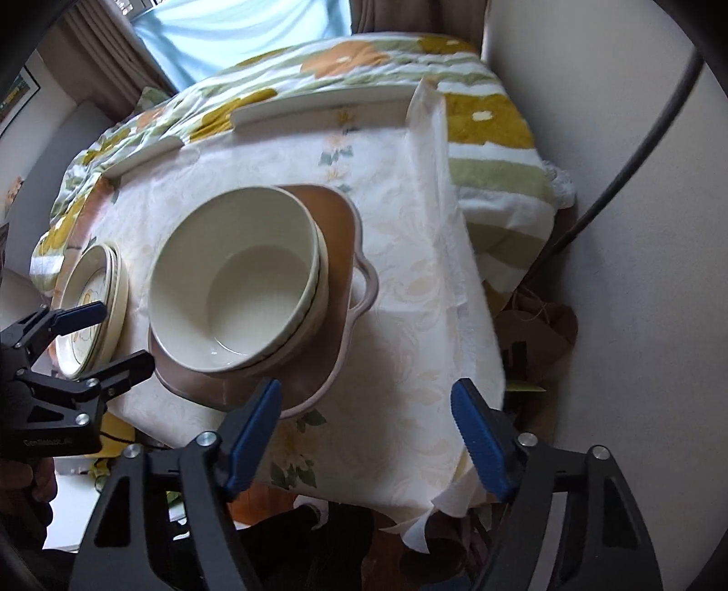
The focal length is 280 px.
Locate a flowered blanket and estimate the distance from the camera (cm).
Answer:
(492,150), 43.8 cm

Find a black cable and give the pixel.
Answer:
[637,155]

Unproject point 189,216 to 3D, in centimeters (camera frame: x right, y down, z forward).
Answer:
(-10.9, -5.7, 14.1)

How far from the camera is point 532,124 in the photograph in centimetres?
60.6

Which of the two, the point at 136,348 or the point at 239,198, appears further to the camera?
the point at 136,348

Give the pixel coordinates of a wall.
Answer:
[637,227]

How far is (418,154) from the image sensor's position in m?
0.233

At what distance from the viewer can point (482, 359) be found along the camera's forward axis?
14.3cm

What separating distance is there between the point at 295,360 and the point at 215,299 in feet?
0.275

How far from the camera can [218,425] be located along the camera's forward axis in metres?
0.183

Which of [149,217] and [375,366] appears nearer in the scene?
[375,366]

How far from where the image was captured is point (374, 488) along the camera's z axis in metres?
0.158

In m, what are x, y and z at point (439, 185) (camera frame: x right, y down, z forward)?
(0.052, -0.087, 0.177)

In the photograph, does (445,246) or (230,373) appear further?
(445,246)

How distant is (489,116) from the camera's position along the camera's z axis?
18.58 inches

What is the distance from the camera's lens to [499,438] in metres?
0.070

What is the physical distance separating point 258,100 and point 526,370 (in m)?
1.157

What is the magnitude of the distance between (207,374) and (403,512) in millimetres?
153

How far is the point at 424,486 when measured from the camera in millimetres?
154

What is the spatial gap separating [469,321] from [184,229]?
0.182 metres

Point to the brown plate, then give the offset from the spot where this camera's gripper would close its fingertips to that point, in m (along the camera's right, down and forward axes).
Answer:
[337,273], offset (-0.015, -0.054, 0.008)
